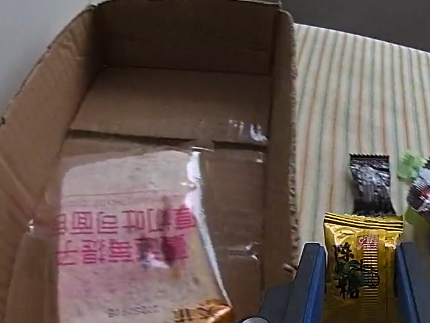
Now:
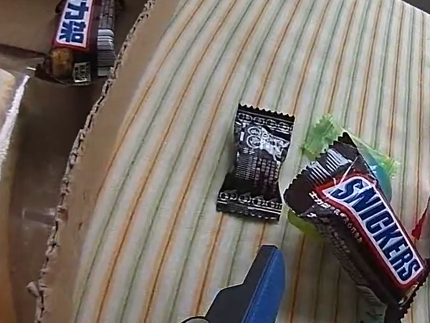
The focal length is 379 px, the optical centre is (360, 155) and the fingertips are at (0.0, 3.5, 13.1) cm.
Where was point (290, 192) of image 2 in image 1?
[409, 198]
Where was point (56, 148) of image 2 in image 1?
[221, 202]
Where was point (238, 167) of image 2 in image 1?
[363, 195]
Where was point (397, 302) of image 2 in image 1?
out of view
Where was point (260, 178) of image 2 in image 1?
[379, 199]
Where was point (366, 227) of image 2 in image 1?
out of view
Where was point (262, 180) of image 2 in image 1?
[380, 201]
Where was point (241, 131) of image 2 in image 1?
[357, 171]
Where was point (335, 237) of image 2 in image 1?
out of view
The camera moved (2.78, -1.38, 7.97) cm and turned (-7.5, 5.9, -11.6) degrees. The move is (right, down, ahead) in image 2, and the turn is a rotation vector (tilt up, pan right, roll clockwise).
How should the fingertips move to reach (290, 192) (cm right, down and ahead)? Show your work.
Match in image 1: (409, 198)
Lens distortion: small
Without the rotation = (409, 198) rotated by (7.5, -5.9, 11.6) degrees = (365, 153)
Shift in x = 365 - 290 = 75 px
Pixels from centre = 365 - 360 = 5 px
Depth = (focal length * move right - pixels from centre * move ahead) / shift = (379 * 2.78 - 5 * 7.97) / 75 = (1053.62 - 39.85) / 75 = 1013.77 / 75 = 13.5 cm
Right of the camera = (x - centre x) * depth / focal length = (290 - 360) * 13.5 / 379 = -2.5 cm
Down from the camera = (y - centre y) * depth / focal length = (192 - 155) * 13.5 / 379 = 1.3 cm
From the fingertips = (right, down, depth) - fingertips = (-2.5, 1.3, 13.5) - (0.0, 3.5, 13.1) = (-2.5, -2.2, 0.4) cm
Would closing now pinch that exact spot? no
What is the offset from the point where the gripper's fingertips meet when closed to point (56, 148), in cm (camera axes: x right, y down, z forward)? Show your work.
Match in image 1: (221, 202)
Lens distortion: too large to triangulate
Depth by eye: about 12.4 cm
Right of the camera: about -13.0 cm
Down from the camera: about -0.3 cm
From the fingertips = (right, down, depth) - fingertips = (-13.0, -0.3, 12.4) - (0.0, 3.5, 13.1) = (-13.0, -3.8, -0.7) cm
Would closing now pinch that exact spot? no
